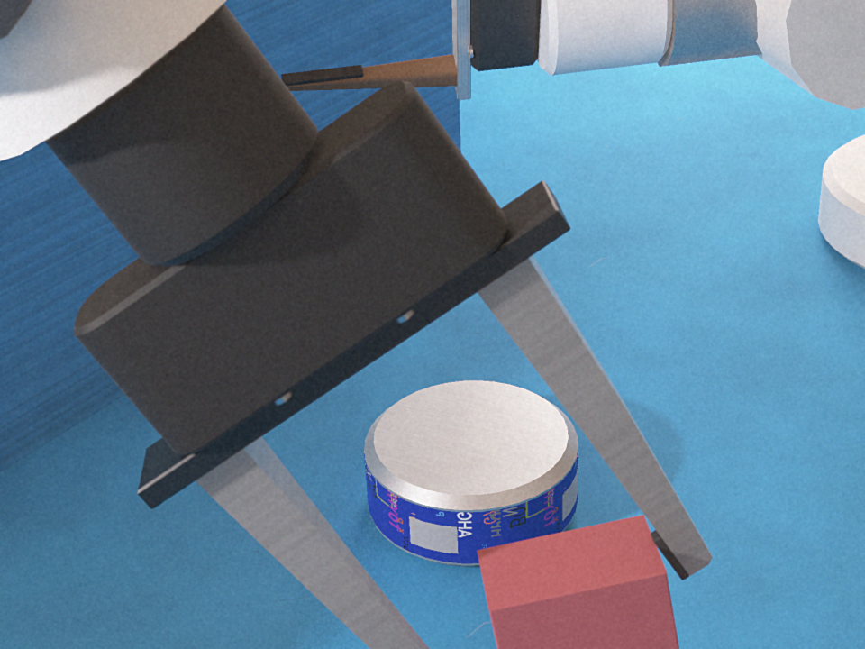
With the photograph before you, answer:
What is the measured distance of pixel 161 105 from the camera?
1.089 ft

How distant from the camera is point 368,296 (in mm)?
361

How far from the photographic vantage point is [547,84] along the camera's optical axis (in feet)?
3.339

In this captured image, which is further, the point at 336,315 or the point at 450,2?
the point at 450,2

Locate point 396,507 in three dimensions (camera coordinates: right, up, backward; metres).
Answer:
(-0.014, -0.070, -0.625)

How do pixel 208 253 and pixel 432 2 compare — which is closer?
pixel 208 253

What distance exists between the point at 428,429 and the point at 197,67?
0.332 metres

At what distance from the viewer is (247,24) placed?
73.1cm

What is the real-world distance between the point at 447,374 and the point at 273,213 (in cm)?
39.8

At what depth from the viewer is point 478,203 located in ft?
1.177

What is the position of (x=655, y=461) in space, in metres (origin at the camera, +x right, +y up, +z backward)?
(0.054, -0.033, -0.394)

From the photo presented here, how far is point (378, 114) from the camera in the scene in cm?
35.4

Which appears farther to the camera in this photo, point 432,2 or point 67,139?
point 432,2

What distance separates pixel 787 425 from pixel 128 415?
0.290 m

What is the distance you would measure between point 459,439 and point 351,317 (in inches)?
11.24

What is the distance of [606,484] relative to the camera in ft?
2.202

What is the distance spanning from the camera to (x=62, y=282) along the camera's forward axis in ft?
2.264
